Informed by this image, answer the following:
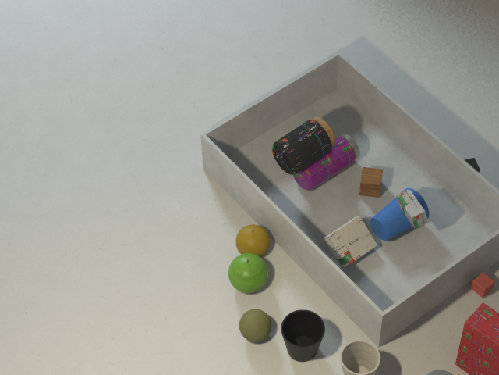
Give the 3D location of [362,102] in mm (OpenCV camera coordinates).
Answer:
(263, -197, 2939)

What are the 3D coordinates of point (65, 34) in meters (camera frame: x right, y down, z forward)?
(-0.459, -0.379, 3.136)

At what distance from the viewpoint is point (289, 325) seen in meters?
2.553

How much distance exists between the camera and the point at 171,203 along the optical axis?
280.9 centimetres

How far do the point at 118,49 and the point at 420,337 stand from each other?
106.4cm

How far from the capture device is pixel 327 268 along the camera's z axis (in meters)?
2.580

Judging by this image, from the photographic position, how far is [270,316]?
103.39 inches

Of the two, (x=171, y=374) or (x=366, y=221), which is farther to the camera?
(x=366, y=221)

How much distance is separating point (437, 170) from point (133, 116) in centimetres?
72.2

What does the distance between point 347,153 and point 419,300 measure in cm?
41.6

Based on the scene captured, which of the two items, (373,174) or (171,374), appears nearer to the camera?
(171,374)

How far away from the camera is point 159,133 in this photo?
2.934 m

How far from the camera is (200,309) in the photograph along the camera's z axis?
2.638 metres

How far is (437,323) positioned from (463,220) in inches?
10.69

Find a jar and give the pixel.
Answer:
[329,163]

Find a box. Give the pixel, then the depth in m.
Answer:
(412, 208), 2.632 m

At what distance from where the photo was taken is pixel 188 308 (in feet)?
8.660

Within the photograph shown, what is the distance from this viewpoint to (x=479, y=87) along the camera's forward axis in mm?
3008

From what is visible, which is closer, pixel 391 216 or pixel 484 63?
pixel 391 216
